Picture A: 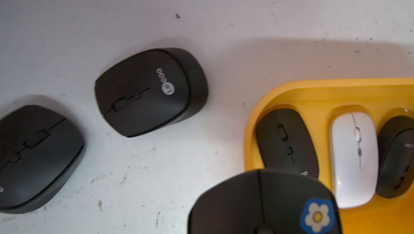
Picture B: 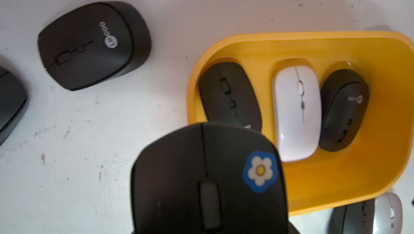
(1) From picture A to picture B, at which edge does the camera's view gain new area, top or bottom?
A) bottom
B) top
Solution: A
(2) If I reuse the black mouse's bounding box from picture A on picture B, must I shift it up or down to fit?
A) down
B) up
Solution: B
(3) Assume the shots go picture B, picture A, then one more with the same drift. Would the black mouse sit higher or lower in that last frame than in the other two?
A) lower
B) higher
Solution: A
